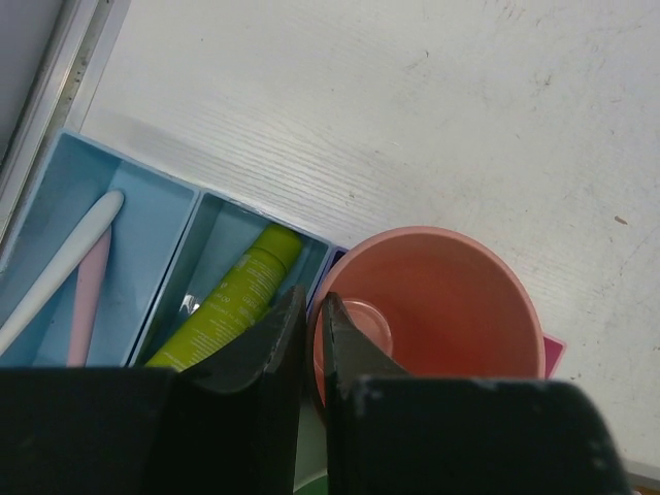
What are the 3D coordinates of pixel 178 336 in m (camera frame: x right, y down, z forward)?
(-0.081, 0.046, 0.219)

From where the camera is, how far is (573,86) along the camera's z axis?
1.001ft

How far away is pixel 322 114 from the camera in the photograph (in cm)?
28.1

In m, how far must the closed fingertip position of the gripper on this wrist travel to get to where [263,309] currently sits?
0.100

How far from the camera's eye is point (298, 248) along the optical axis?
0.261 meters

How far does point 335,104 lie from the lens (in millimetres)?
282

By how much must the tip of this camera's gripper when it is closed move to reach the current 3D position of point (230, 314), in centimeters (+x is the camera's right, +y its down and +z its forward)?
(-4.9, 1.7, 7.5)

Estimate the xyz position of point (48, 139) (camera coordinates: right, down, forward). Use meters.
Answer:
(-0.194, -0.078, 0.278)

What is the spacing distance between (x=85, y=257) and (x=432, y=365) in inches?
8.22

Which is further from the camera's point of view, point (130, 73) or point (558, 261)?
point (558, 261)

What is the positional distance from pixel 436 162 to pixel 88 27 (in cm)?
25.7

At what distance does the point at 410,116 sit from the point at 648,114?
0.195m

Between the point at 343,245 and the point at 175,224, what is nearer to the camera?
the point at 175,224

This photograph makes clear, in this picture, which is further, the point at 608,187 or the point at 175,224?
the point at 608,187

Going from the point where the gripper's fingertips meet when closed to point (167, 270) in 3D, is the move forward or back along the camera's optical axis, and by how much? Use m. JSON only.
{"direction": "forward", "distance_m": 0.061}

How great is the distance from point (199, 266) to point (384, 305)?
131mm

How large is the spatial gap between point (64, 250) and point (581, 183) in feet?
1.190

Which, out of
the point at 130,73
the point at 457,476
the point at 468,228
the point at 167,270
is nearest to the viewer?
the point at 457,476

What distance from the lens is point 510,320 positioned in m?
0.152

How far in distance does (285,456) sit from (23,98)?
1.083 feet

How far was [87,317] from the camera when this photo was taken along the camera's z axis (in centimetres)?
23.2

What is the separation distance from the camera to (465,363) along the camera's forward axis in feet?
0.572

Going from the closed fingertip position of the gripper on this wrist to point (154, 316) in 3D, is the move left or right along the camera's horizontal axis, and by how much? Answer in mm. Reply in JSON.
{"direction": "left", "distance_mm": 86}

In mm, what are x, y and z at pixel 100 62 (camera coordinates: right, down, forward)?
(-149, -124, 263)

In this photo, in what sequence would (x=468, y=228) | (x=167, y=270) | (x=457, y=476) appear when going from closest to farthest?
(x=457, y=476) < (x=167, y=270) < (x=468, y=228)

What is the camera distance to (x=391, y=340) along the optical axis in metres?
0.219

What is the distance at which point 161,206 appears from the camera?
265mm
